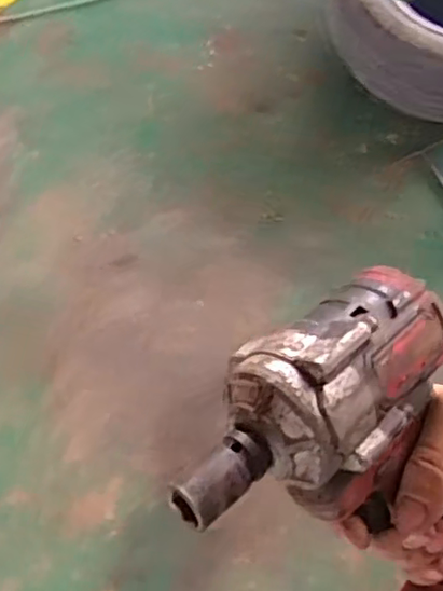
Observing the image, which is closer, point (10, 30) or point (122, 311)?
point (122, 311)

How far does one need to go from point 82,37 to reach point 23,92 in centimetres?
19.9

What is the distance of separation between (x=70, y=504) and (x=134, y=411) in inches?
9.99

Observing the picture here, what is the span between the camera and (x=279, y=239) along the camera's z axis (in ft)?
4.771

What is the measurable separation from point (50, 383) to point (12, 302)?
0.203 m

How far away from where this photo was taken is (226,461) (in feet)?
0.946

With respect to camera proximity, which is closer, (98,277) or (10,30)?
(98,277)

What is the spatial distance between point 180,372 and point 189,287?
7.28 inches

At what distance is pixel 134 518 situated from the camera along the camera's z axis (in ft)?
4.022

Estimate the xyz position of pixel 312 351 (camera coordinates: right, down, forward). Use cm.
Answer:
(4.0, 2.4, 29.4)

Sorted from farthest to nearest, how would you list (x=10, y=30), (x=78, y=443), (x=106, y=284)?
(x=10, y=30) > (x=106, y=284) > (x=78, y=443)

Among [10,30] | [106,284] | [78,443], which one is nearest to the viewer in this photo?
[78,443]

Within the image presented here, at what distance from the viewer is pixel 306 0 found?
5.151 feet

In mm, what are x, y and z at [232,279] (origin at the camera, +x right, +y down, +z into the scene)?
(24, -34, 1440)

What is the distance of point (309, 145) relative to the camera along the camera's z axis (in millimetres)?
1525

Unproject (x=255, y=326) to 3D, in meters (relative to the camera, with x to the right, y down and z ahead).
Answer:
(0.072, 0.061, 1.392)

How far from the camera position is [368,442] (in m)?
0.303

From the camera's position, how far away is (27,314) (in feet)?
5.125

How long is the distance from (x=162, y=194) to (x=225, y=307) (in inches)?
13.14

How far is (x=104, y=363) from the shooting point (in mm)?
1374

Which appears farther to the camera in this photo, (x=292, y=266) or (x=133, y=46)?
(x=133, y=46)

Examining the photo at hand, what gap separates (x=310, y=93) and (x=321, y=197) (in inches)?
10.61

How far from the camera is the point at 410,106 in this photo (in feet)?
4.848
